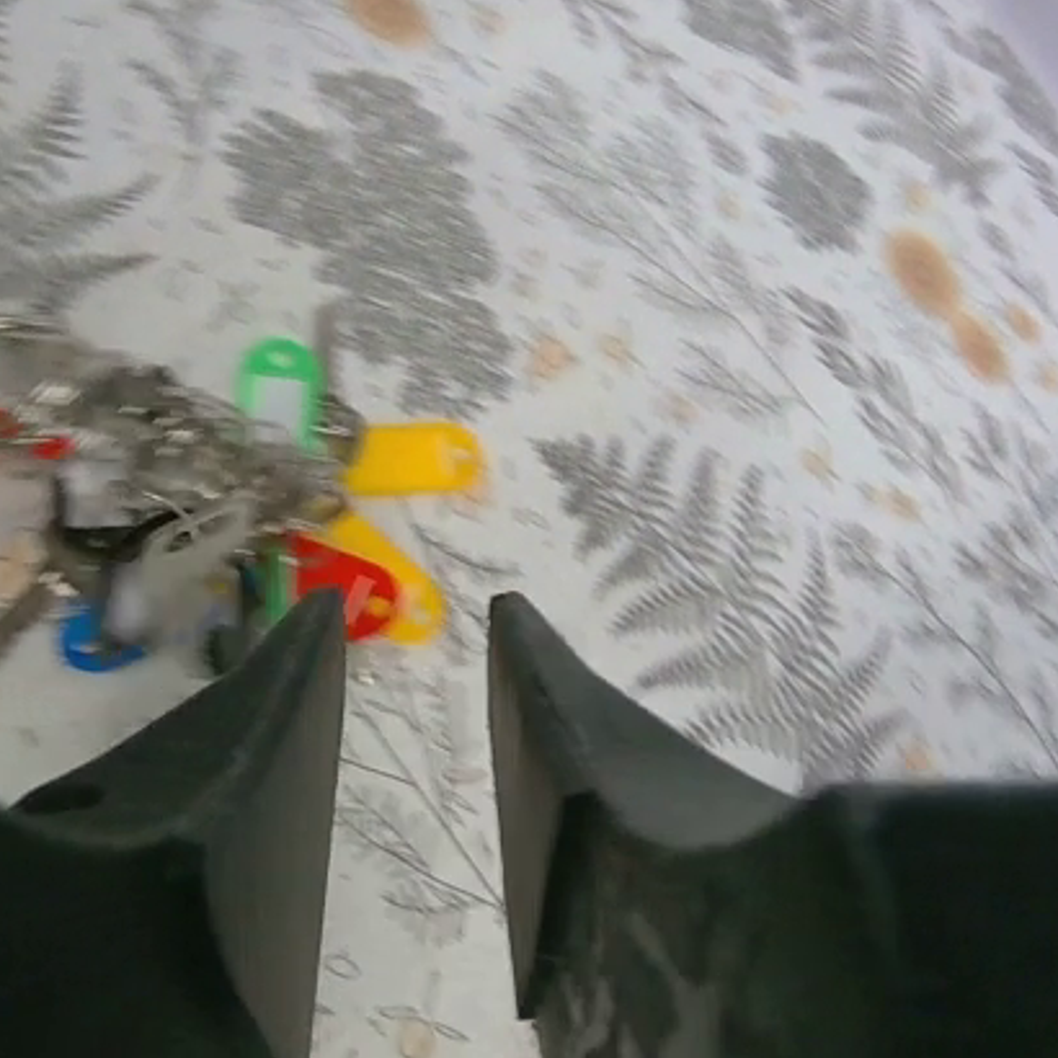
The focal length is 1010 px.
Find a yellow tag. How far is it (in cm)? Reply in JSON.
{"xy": [429, 455], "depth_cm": 30.0}
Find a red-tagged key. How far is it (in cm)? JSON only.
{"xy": [367, 589], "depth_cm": 26.1}
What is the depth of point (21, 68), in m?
0.293
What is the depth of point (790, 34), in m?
0.449
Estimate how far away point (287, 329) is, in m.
0.298
